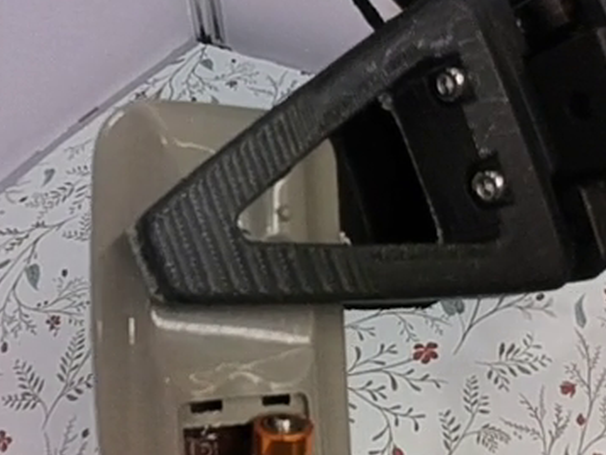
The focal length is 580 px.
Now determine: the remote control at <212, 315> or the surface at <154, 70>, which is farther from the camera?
The surface at <154, 70> sits farther back.
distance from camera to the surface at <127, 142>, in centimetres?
Estimated at 9.8 centimetres.
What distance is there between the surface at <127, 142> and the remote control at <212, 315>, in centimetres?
Roughly 3.4 centimetres in a straight line.
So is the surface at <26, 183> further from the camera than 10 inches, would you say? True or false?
true
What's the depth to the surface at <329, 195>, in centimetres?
It's 11.2 centimetres away.
